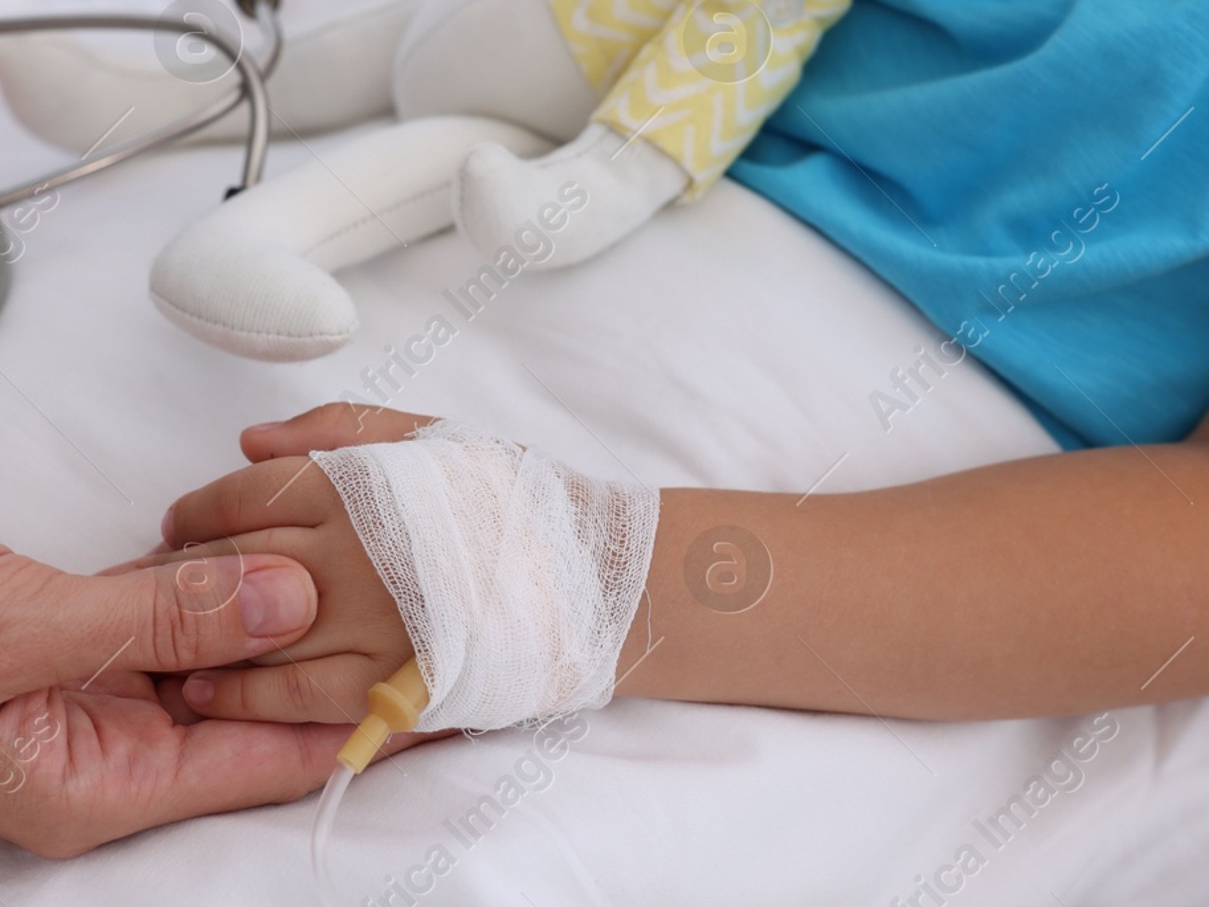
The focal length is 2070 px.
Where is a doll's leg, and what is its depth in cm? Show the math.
Pixel: (163, 95)
Edge pixels: (3, 90), (392, 61)
Apparent size = √((392 − 3)² + (90 − 61)²) = 390 px
True size ≈ 10.0 cm
Depth = focal length × true size / apparent size = 2070 × 10.0 / 390 = 53.1 cm
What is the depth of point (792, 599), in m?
0.395
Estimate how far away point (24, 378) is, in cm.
45.0
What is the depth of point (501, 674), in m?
0.363
